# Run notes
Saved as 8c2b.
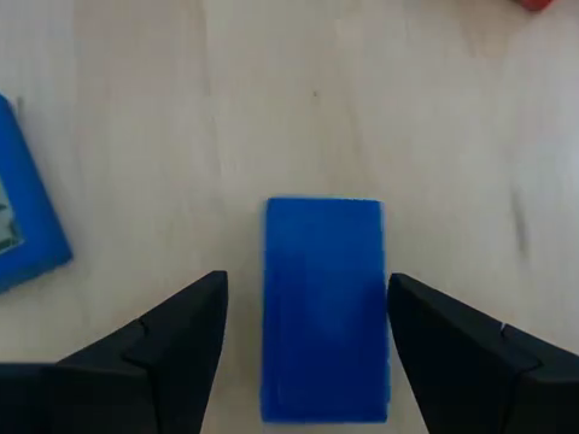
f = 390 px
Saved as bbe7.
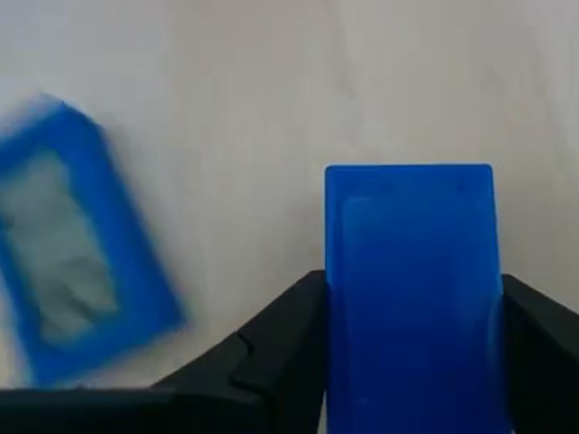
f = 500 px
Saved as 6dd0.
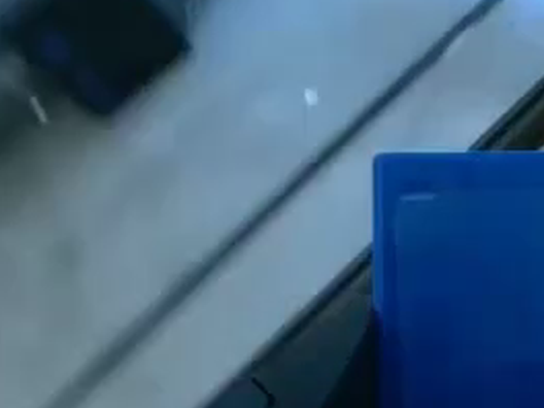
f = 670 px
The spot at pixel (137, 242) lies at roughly 211.7 centimeters from the camera.
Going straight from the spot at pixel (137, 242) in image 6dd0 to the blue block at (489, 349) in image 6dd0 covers 207.3 centimeters.
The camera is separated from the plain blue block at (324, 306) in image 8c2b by 10.6 centimeters.
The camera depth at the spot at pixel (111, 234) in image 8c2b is 12.2 centimeters.
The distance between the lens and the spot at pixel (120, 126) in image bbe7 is 14.5 centimeters.
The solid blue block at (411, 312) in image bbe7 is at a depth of 8.8 centimeters.
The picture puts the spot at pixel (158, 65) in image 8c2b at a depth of 13.4 centimeters.
